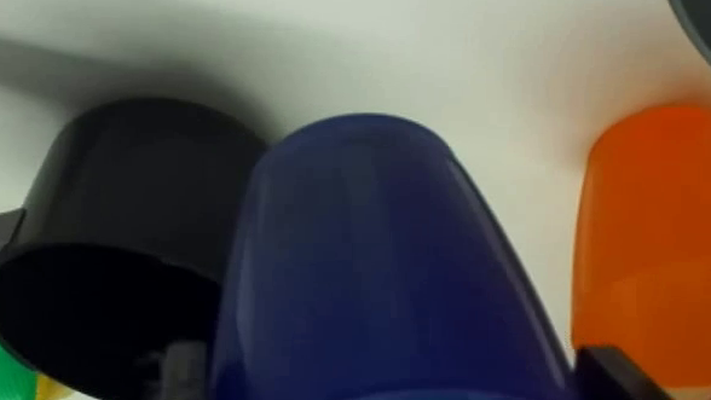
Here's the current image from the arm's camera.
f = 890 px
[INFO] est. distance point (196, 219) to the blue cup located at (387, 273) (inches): 6.0
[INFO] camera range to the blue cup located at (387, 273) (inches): 6.0
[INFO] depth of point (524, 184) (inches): 14.7
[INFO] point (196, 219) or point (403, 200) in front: point (403, 200)
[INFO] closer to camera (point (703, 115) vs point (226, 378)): point (226, 378)
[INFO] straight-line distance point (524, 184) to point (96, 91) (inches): 6.9
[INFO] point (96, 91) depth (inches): 13.3
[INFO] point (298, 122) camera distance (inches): 13.8
